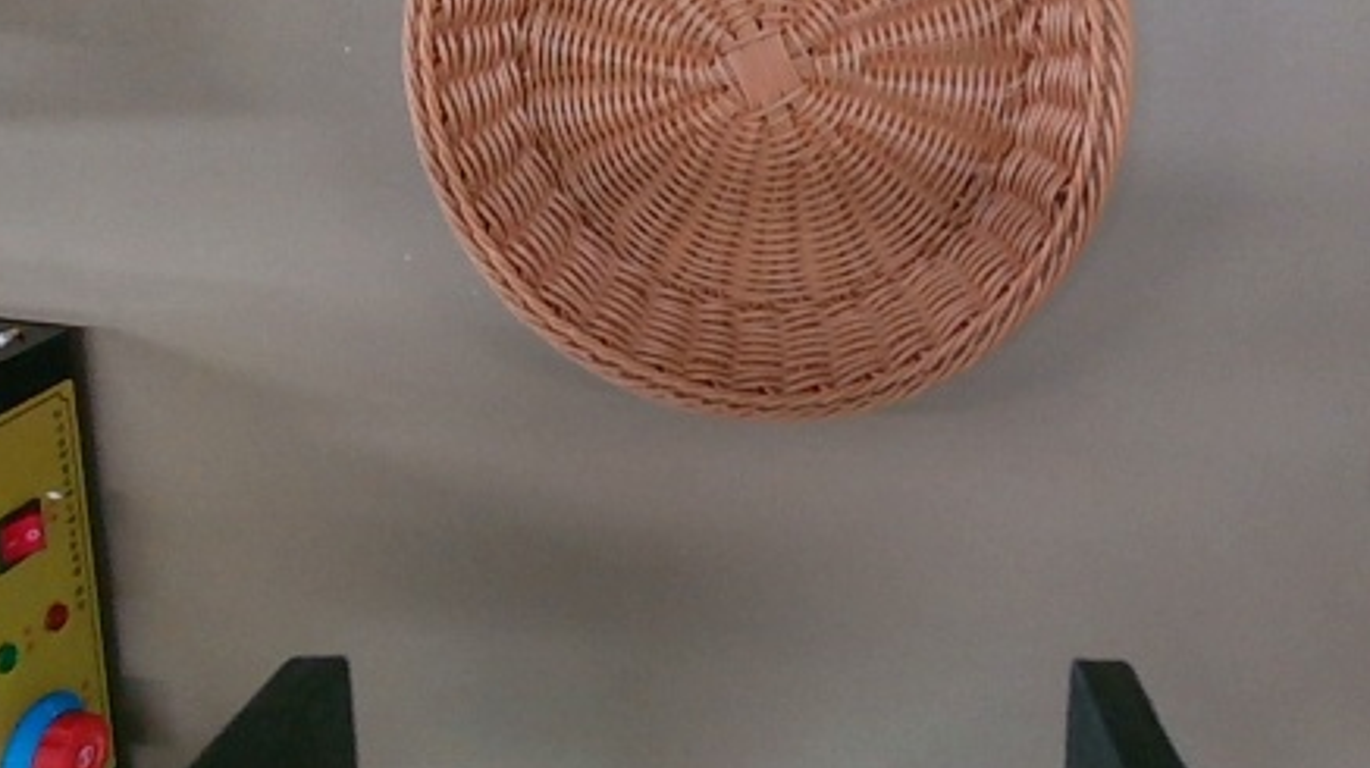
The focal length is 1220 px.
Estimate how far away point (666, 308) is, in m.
0.554
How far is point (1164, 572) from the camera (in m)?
0.591
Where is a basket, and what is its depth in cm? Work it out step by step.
Position in the image: (772, 7)
Edges: (405, 48), (1130, 48)
Apparent span = 1130 - 405 = 725 px
Physical span ~ 28.9 cm
Depth = focal length * physical span / apparent span = 1220 * 28.9 / 725 = 48.6 cm
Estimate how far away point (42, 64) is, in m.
0.567
